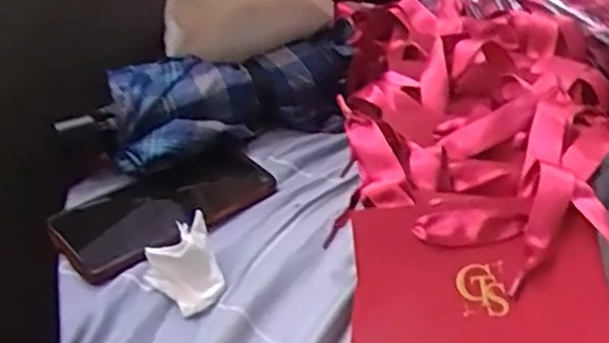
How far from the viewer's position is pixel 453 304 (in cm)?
40.7

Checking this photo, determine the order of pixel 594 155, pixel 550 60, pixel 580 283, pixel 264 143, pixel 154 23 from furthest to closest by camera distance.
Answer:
1. pixel 154 23
2. pixel 264 143
3. pixel 550 60
4. pixel 594 155
5. pixel 580 283

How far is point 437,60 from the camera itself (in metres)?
0.509

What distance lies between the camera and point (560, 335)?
395 millimetres

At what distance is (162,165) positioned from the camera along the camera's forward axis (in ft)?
1.820

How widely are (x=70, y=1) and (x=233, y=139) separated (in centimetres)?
38.2

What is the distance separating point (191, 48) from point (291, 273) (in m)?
0.227

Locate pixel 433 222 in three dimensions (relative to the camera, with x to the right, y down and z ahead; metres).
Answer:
(0.076, 0.030, 0.414)

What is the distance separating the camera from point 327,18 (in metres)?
0.654

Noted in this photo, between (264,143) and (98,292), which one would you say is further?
(264,143)

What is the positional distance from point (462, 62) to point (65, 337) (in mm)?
329

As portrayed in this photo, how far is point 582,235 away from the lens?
40.7 cm

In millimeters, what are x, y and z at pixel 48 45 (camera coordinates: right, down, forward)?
(-340, -167, 921)

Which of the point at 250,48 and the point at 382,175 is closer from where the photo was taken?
the point at 382,175

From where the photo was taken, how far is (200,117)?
0.573 m

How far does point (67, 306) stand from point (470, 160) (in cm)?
28.4

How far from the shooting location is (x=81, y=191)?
548 millimetres

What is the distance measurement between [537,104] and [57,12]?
2.059 feet

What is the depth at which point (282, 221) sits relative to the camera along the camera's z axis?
52.9cm

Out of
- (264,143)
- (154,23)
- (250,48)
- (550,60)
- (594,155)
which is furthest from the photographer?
(154,23)

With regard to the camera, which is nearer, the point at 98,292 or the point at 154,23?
the point at 98,292

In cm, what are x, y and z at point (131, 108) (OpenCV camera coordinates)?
(-14.0, -5.1, 56.3)

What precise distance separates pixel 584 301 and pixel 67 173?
1.397ft
